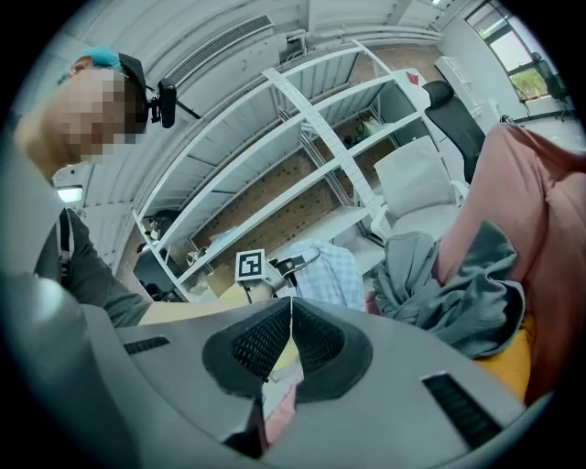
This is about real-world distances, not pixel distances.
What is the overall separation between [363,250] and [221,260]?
1.844 m

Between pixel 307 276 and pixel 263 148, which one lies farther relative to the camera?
pixel 263 148

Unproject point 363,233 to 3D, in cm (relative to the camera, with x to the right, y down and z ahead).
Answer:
(83.3, 1.3, 156.1)

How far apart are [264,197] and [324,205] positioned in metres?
0.733

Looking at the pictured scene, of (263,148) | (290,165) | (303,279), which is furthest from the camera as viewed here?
(290,165)

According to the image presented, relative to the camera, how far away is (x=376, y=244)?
1235mm

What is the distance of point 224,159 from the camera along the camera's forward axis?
4.823 feet

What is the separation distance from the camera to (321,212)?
1.626m

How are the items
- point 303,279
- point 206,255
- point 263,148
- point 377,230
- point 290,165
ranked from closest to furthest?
1. point 303,279
2. point 377,230
3. point 263,148
4. point 206,255
5. point 290,165

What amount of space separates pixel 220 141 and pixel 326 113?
104.7 centimetres

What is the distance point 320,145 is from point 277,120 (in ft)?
1.908

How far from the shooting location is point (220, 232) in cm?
175.7

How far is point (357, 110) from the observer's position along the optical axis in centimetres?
124.8

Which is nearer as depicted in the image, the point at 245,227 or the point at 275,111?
the point at 245,227

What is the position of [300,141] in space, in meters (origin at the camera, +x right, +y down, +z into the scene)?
(0.075, -0.960, 1.315)

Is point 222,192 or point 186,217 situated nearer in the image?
point 186,217

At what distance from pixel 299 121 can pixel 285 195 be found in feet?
1.877

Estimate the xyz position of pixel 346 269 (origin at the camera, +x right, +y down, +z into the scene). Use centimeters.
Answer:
(11.9, 8.5, 29.5)

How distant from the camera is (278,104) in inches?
45.18

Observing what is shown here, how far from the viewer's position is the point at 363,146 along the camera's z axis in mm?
879

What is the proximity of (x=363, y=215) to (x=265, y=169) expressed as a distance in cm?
116.0

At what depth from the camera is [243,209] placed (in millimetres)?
1676

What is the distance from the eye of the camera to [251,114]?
3.449 feet
